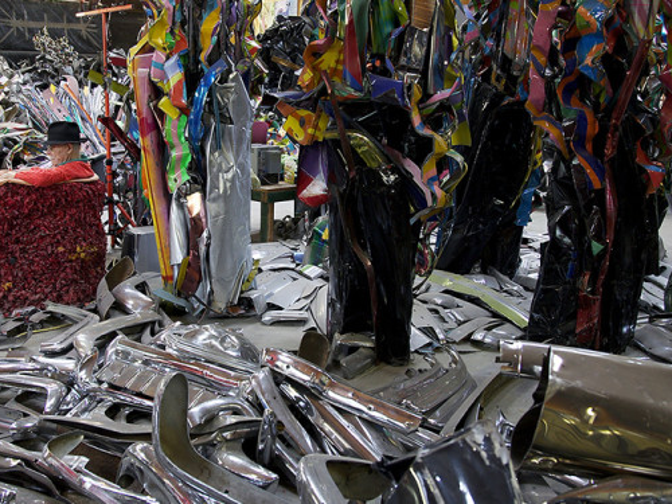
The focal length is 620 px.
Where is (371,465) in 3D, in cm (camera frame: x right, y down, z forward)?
(8, 52, 152)

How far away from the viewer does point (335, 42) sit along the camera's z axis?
8.51 ft

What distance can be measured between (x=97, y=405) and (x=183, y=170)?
1.43 m

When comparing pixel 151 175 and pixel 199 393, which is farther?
pixel 151 175

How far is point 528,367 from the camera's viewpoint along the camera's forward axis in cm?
146

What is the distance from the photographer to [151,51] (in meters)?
3.47

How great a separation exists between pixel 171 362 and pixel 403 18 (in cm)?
170

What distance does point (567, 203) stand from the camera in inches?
117

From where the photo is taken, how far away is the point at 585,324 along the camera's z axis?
2.97 m

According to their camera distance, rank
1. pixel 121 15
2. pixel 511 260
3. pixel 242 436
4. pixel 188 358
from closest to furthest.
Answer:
pixel 242 436, pixel 188 358, pixel 511 260, pixel 121 15

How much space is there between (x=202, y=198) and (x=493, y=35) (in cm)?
201

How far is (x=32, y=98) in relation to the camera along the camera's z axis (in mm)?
7222

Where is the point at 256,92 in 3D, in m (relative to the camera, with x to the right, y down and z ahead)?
(-0.47, -0.94, 3.58)

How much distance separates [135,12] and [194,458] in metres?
12.1

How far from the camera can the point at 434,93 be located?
8.66 feet

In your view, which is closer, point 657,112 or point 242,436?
point 242,436

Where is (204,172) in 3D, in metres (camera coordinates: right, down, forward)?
(-0.73, -0.44, 3.38)

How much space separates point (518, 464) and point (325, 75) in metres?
1.77

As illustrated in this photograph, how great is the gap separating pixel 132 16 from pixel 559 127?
36.8 feet

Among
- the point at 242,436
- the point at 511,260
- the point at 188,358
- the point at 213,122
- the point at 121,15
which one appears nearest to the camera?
the point at 242,436

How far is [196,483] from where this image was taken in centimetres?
165

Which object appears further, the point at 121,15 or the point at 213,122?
the point at 121,15

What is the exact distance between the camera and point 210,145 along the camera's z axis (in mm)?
3313
